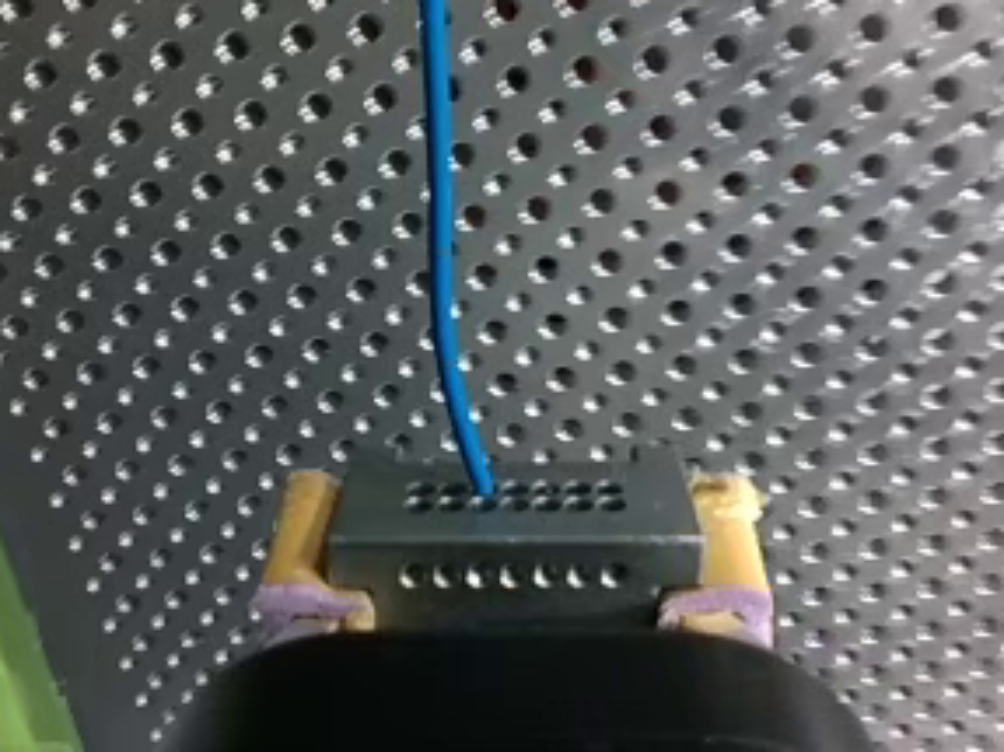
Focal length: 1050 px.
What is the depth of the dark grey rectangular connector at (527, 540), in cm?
11.0
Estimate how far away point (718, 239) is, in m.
0.325
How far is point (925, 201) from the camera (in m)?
0.315
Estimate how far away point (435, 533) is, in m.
0.112
